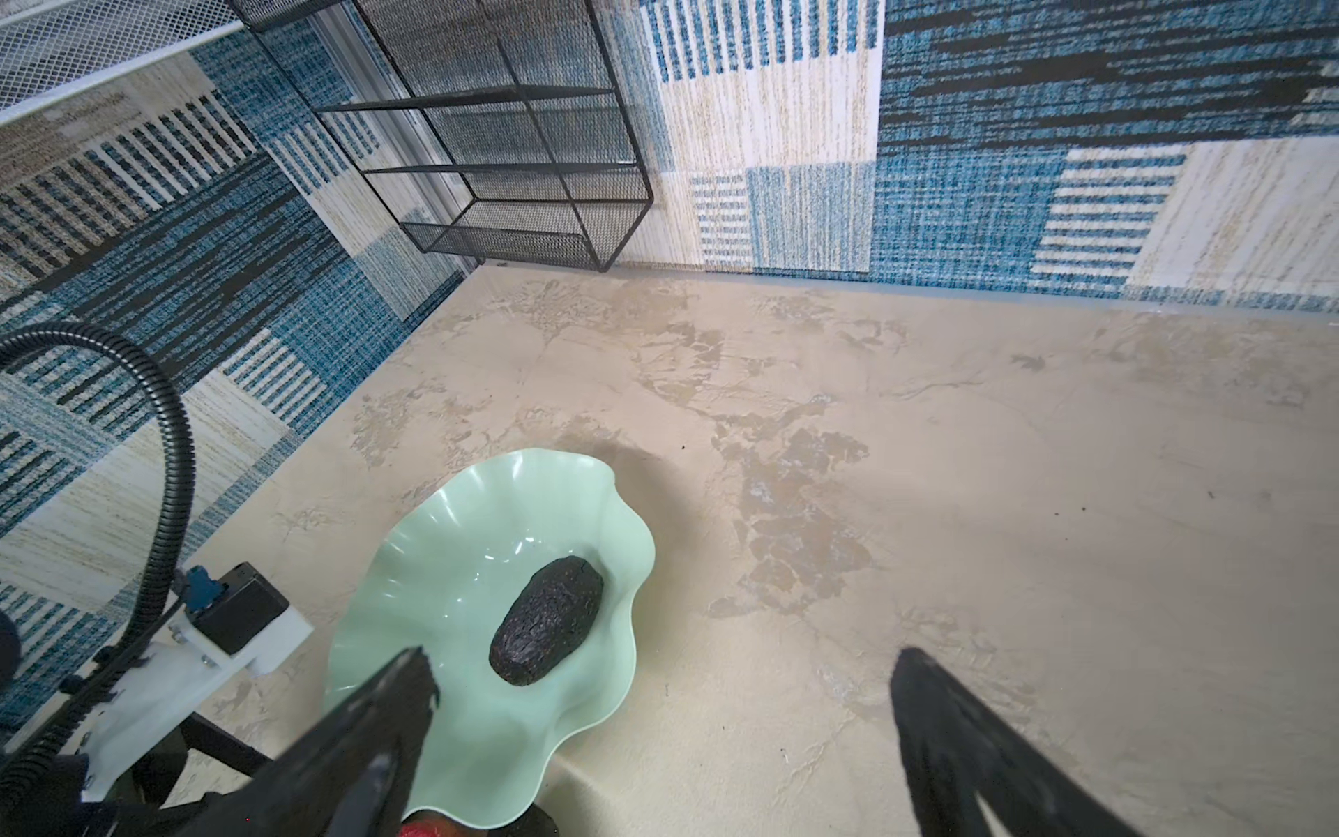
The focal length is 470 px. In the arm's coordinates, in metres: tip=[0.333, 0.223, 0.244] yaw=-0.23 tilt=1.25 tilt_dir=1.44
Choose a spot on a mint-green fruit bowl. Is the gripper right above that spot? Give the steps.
Mint-green fruit bowl: pixel (532, 507)
Going straight down, the gripper lands at: (773, 817)
Error right in the picture ≈ -0.163 m
Error up in the picture ≈ 0.192 m
Picture right, in the arm's axes = (cos(yaw), sin(yaw)) = (cos(-0.23), sin(-0.23)) = (0.974, -0.228)
Picture up, in the arm's axes = (-sin(yaw), cos(yaw)) = (0.228, 0.974)
Move = error right · picture right + error up · picture up = -0.163 · (0.974, -0.228) + 0.192 · (0.228, 0.974) = (-0.115, 0.224) m
New position = tip + move = (0.333, 0.223) + (-0.115, 0.224) = (0.218, 0.447) m
Length of the move = √((-0.115)² + 0.224²) = 0.252 m
Lined up (within 0.02 m)? 0.252 ≥ 0.02, so no
